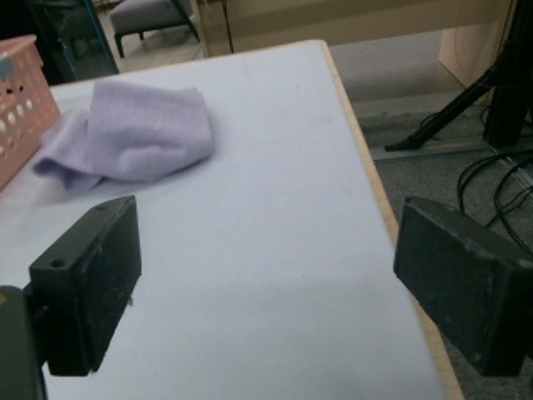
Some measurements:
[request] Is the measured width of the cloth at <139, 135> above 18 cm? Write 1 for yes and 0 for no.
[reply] 0
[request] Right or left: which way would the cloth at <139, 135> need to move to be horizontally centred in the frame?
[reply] right
